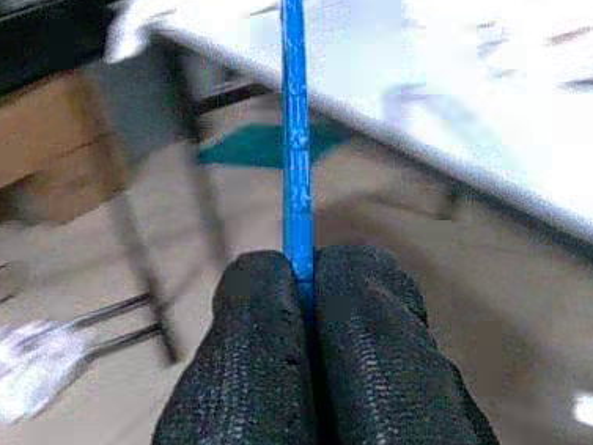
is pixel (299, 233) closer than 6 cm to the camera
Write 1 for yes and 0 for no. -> 0
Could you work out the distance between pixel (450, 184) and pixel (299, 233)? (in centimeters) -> 23.0
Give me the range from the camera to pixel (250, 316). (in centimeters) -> 7.2
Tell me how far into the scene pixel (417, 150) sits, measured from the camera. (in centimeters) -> 33.6
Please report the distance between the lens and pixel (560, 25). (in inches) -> 15.0
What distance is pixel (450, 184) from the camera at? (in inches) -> 12.5
